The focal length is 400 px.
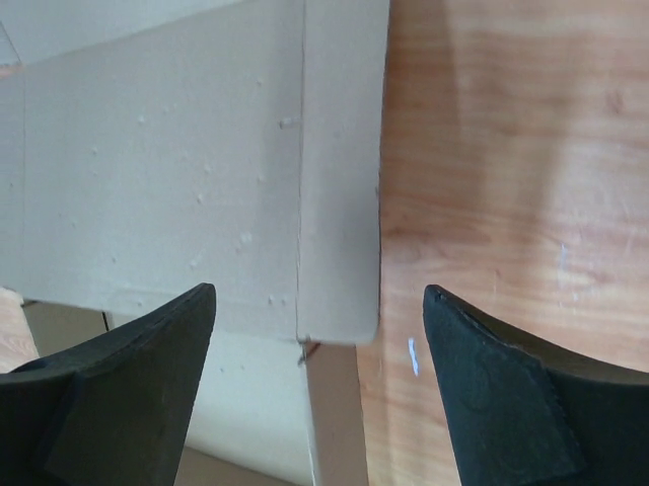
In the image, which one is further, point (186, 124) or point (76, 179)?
point (76, 179)

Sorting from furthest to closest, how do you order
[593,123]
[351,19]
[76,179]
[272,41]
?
[76,179]
[272,41]
[351,19]
[593,123]

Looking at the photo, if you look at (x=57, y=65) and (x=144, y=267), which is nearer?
(x=144, y=267)

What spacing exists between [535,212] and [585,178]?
2.5 cm

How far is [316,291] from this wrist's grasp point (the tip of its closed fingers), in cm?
3.6

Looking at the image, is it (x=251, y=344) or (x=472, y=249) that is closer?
(x=472, y=249)

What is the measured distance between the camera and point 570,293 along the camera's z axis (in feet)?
0.634

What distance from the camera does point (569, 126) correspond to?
0.171 m

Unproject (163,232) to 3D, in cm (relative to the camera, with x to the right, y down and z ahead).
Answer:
(-9.7, -0.5, 24.1)

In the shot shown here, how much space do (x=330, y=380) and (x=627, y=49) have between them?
20.9 cm

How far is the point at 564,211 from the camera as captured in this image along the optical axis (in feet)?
0.600

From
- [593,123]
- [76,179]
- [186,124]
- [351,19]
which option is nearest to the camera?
[593,123]

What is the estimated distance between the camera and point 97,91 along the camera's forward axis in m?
0.279

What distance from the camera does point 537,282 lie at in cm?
19.8

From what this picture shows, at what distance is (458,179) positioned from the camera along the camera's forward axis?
19.9cm

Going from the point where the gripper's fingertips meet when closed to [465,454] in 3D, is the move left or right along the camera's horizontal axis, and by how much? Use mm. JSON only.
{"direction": "right", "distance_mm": 46}

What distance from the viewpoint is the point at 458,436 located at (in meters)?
0.111

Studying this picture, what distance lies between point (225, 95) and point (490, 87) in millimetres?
140

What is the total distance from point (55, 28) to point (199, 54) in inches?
5.24

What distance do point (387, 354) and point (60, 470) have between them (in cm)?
20.8

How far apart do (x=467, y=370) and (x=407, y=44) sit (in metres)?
0.154

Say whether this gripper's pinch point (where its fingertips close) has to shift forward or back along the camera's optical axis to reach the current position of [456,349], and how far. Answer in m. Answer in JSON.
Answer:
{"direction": "back", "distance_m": 0.036}

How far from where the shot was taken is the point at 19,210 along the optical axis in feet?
1.018

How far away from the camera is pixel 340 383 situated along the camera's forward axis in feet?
0.792

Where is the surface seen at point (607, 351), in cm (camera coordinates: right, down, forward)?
(14.3, 5.6, 19.5)

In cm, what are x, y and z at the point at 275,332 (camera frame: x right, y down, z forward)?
(-2.4, 4.7, 20.1)

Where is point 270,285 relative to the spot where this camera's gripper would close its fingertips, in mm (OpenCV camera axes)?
(-20, 3, 52)
